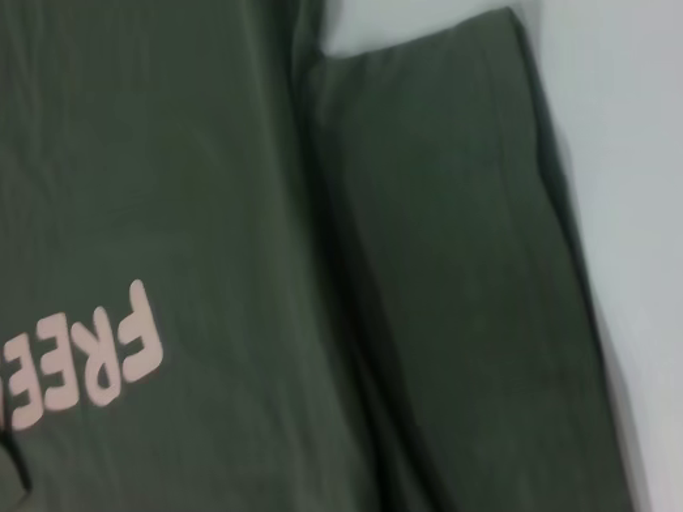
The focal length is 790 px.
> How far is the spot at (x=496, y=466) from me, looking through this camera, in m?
It's roughly 0.277 m from the lens.
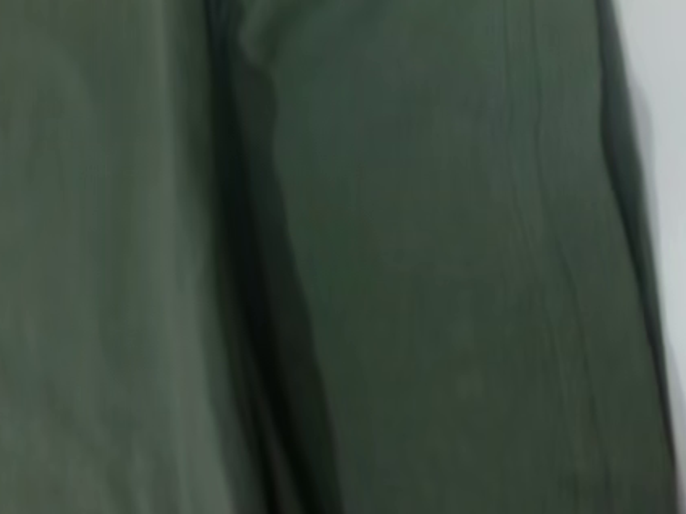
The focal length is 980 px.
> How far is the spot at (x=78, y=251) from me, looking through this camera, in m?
It's roughly 0.288 m from the lens.
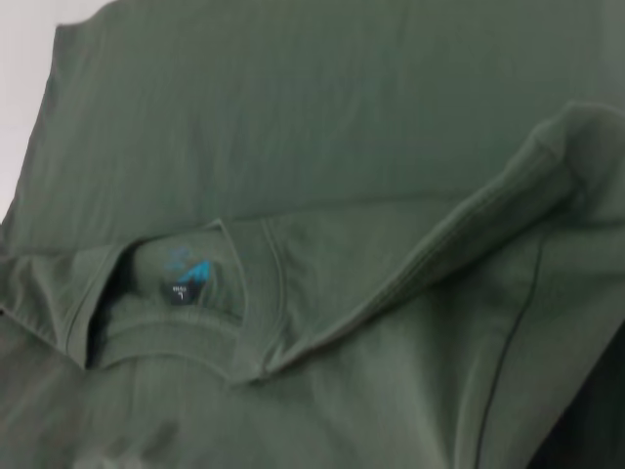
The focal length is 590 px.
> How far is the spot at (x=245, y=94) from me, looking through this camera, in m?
It's roughly 0.391 m from the lens.
